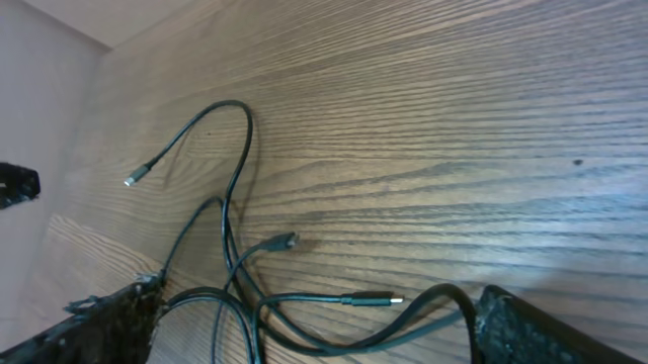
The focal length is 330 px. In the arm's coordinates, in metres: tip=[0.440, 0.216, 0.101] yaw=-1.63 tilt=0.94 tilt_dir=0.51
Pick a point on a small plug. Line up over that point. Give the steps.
Small plug: pixel (360, 298)
Where the gripper would land: (440, 295)
Gap right in the picture ~ -0.050 m
Gap up in the picture ~ -0.003 m
Picture right, in the arm's axes = (cos(yaw), sin(yaw)) = (cos(-1.63), sin(-1.63)) = (-0.059, -0.998)
Picture up, in the arm's axes = (-sin(yaw), cos(yaw)) = (0.998, -0.059)
Move = gap right * picture right + gap up * picture up = -0.050 * (-0.059, -0.998) + (-0.003) * (0.998, -0.059) = (0.000, 0.050) m
Goal = tip + move = (0.440, 0.216) + (0.000, 0.050) = (0.440, 0.266) m
Distance to move = sqrt(0.000**2 + 0.050**2) = 0.050 m
Lined up before moving (within 0.02 m)? 0.050 >= 0.02, so no
